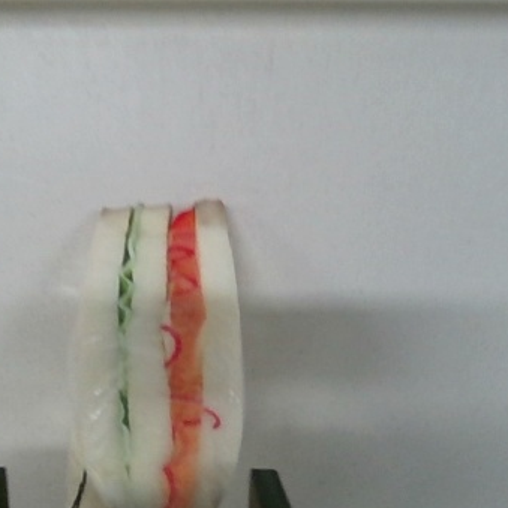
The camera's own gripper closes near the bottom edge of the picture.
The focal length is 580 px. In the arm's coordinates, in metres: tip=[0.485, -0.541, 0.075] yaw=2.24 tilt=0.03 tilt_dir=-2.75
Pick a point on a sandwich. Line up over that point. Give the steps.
Sandwich: pixel (158, 388)
Going straight down, the gripper lands at: (131, 490)
Gap right in the picture ≈ 0.008 m
Gap up in the picture ≈ 0.027 m
Picture right, in the arm's axes = (cos(yaw), sin(yaw)) = (cos(2.24), sin(2.24)) = (-0.620, 0.784)
Picture up, in the arm's axes = (-sin(yaw), cos(yaw)) = (-0.784, -0.620)
Move = gap right × picture right + gap up × picture up = 0.008 × (-0.620, 0.784) + 0.027 × (-0.784, -0.620) = (-0.026, -0.010) m
New position = tip + move = (0.485, -0.541) + (-0.026, -0.010) = (0.459, -0.551) m
Length of the move = √((-0.026)² + (-0.010)²) = 0.028 m
Already lined up (within 0.02 m)? 0.028 ≥ 0.02, so no
